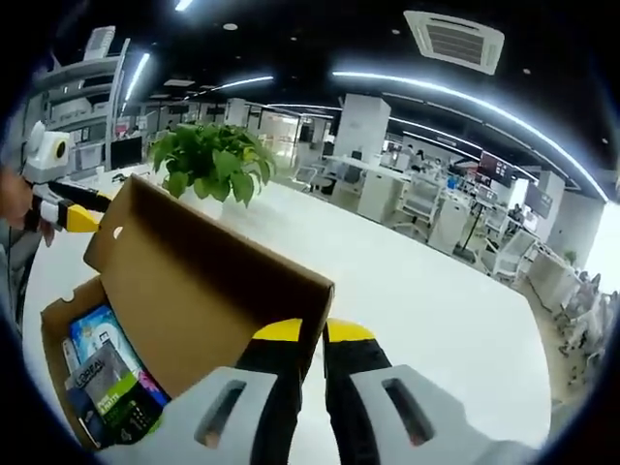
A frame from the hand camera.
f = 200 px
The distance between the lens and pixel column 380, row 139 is 16.0 feet.
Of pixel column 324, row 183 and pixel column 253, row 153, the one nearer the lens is pixel column 253, row 153.
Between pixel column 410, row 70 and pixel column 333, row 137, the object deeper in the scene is pixel column 333, row 137.
